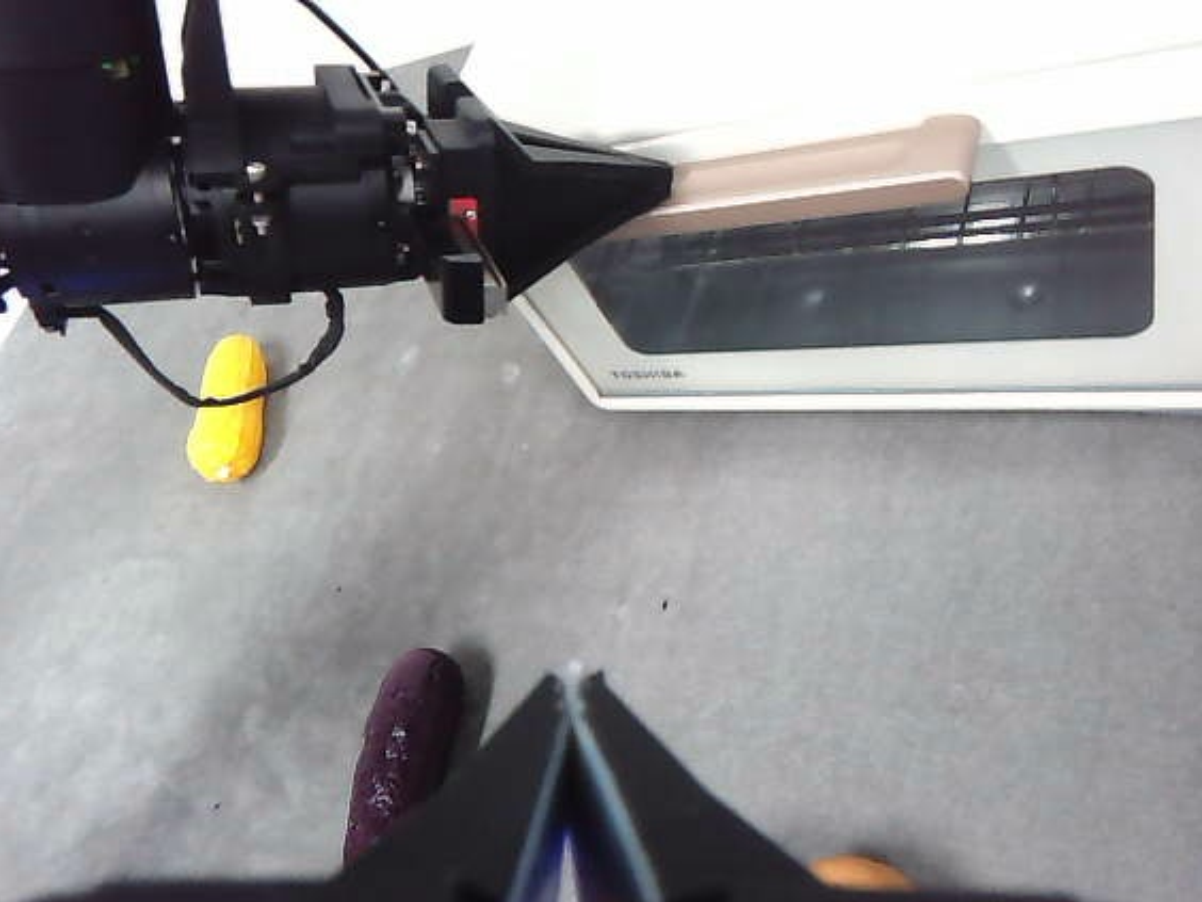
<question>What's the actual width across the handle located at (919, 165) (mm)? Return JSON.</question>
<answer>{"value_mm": 25}</answer>
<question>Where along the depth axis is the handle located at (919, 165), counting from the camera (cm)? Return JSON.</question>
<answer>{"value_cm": 29.5}</answer>
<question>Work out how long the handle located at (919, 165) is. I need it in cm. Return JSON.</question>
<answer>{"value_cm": 9.9}</answer>
